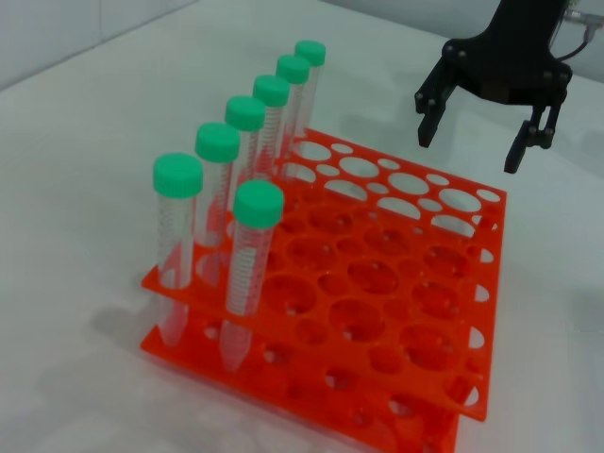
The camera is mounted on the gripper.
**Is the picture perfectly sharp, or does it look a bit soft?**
It looks a bit soft, with fine details slightly blurred.

**which one closer to camera, the point at (x=265, y=361) or the point at (x=283, y=21)?**
The point at (x=265, y=361)

**How far away does the rack at (x=396, y=312) sit from the point where this was shot?**
About 29.8 cm

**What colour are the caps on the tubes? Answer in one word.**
Green

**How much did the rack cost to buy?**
The photo can't show what the rack cost, so I can't tell.

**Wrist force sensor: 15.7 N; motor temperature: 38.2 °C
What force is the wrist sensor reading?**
The wrist force sensor is reading 15.7 N.

**If you measured from the camera, how much farther would the point at (x=112, y=33) be than the point at (x=124, y=252)?**
About 24.2 cm

